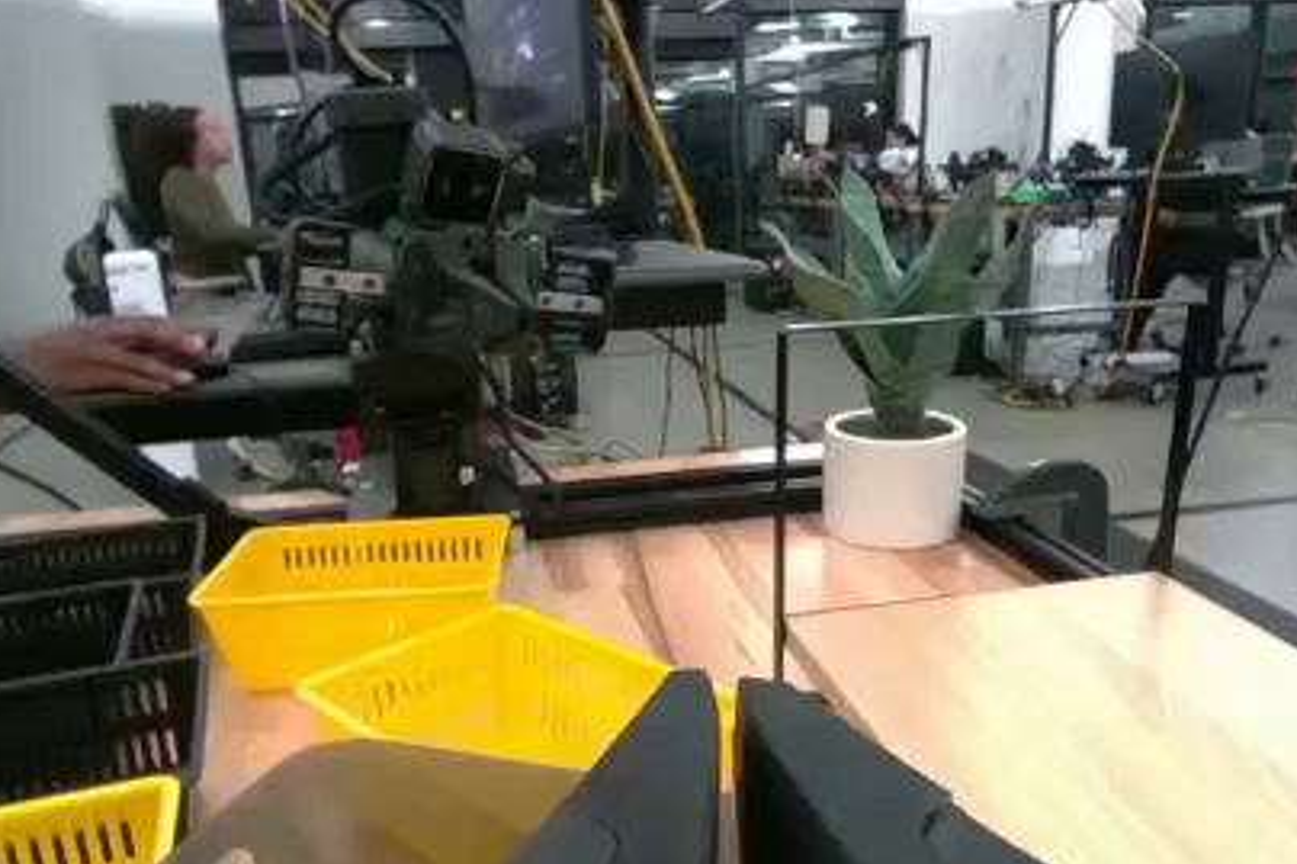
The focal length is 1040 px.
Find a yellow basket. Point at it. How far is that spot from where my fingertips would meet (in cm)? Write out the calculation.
Where the fingertips would meet: at (738, 704), depth ≈ 10.9 cm
Yellow basket: at (290, 615), depth ≈ 51.5 cm
Ahead = object depth - fingertip depth = 51.5 - 10.9 = 40.6 cm
Right of the fingertips ≈ -18.2 cm
Down from the fingertips ≈ 2.5 cm
Distance = sqrt(ahead^2 + right^2 + down^2) = sqrt(40.6^2 + (-18.2)^2 + 2.5^2) = 44.6 cm
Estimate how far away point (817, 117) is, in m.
4.323
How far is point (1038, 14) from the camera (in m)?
4.246
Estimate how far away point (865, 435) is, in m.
0.721
